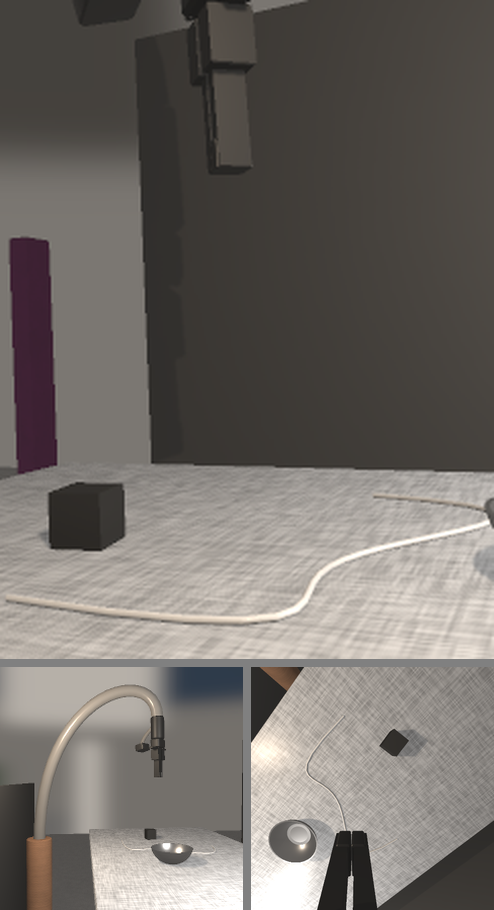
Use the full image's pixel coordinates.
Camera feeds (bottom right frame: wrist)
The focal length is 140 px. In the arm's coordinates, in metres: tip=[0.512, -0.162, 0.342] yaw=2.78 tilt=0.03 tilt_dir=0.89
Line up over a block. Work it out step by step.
Block: at (393, 743)
Going straight down, the gripper lands at: (355, 781)
Gap right in the picture ≈ 0.078 m
Gap up in the picture ≈ 0.084 m
Picture right, in the arm's axes = (cos(yaw), sin(yaw)) = (cos(2.78), sin(2.78)) = (-0.935, 0.354)
Picture up, in the arm's axes = (-sin(yaw), cos(yaw)) = (-0.354, -0.935)
Move = gap right × picture right + gap up × picture up = 0.078 × (-0.935, 0.354) + 0.084 × (-0.354, -0.935) = (-0.103, -0.051) m
Goal = tip + move = (0.512, -0.162) + (-0.103, -0.051) = (0.409, -0.213) m
Distance to move = √((-0.103)² + (-0.051)²) = 0.115 m
Lined up already (within 0.02 m)? 0.115 ≥ 0.02, so no
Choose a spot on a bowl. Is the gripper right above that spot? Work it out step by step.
Bowl: at (293, 841)
Going straight down, the gripper lands at: (355, 781)
Gap right in the picture ≈ -0.170 m
Gap up in the picture ≈ -0.162 m
Picture right, in the arm's axes = (cos(yaw), sin(yaw)) = (cos(2.78), sin(2.78)) = (-0.935, 0.354)
Picture up, in the arm's axes = (-sin(yaw), cos(yaw)) = (-0.354, -0.935)
Move = gap right × picture right + gap up × picture up = -0.170 × (-0.935, 0.354) + (-0.162) × (-0.354, -0.935) = (0.216, 0.091) m
Goal = tip + move = (0.512, -0.162) + (0.216, 0.091) = (0.728, -0.071) m
Distance to move = √(0.216² + 0.091²) = 0.234 m
Lined up (within 0.02 m)? 0.234 ≥ 0.02, so no
